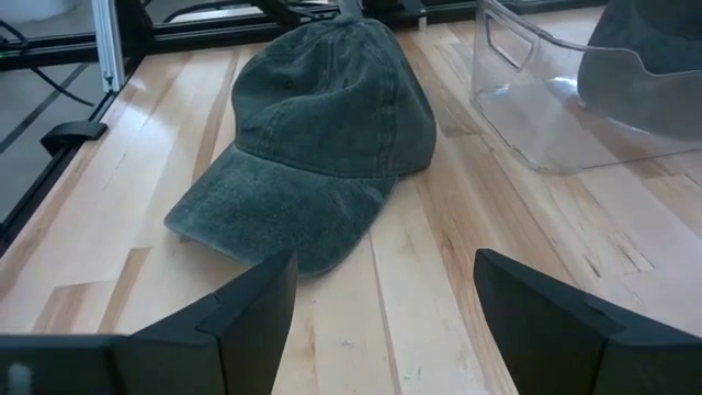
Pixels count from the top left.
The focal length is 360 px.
Operator: How far must the end effector move forward until its tips are level with the brim @ (261, 207)?
Robot: 11.8 cm
Operator: Find the gripper displacement, left-right and up-down in the camera view, that aligns it with the hat @ (337, 126).
Robot: left: 2.2 cm, then up: 1.5 cm
Operator: In the left-right direction, how far is the brim @ (261, 207) from the fingers?
Robot: left: 6.9 cm
Operator: Find the depth of the hat @ (337, 126).
Robot: 25.1 cm
